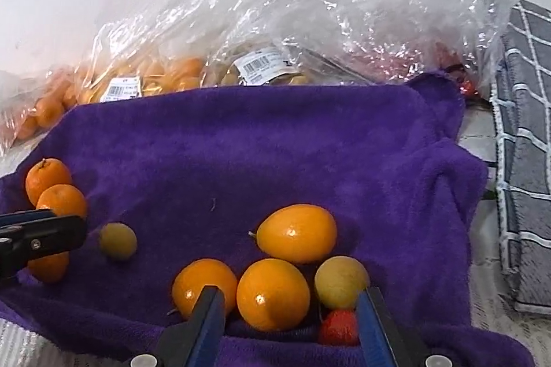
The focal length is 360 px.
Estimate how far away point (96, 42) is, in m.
0.353
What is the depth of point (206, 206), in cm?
23.2
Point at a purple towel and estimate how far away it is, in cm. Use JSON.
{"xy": [192, 167], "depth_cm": 26.3}
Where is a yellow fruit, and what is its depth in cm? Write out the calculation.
Location: (301, 232)
Edge pixels: (256, 234), (336, 234)
Size in pixels = 336 - 256 = 80 px
Real size: about 4.3 cm
Depth = focal length * real size / size in pixels = 360 * 4.3 / 80 = 19.4 cm
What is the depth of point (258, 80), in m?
0.306
